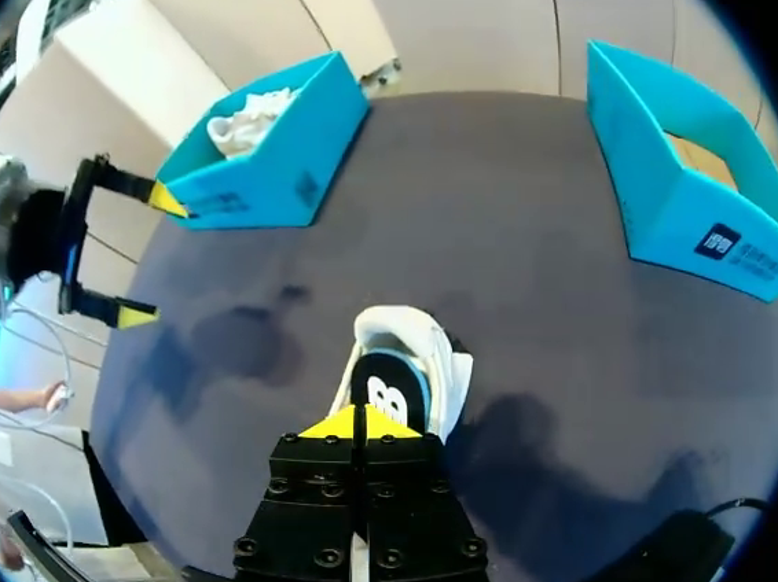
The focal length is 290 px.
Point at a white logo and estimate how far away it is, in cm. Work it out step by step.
Pixel: (386, 398)
Opposite edges: (367, 384), (408, 413)
Apparent size = √((408 − 367)² + (413 − 384)²) = 50 px
True size ≈ 3.2 cm
Distance from the camera = focal length × true size ÷ apparent size = 290 × 3.2 ÷ 50 = 18.6 cm
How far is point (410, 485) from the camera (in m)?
0.07
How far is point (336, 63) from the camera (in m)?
0.35
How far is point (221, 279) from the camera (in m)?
0.42
